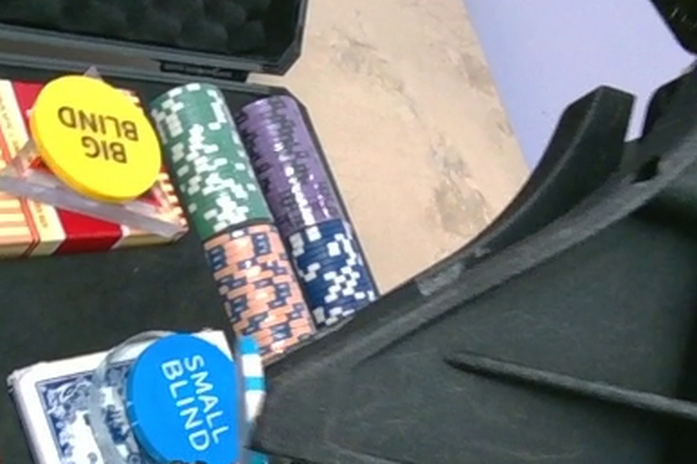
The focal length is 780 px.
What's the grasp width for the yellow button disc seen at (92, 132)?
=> About 5.0 cm
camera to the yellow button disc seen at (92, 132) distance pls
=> About 27.7 cm
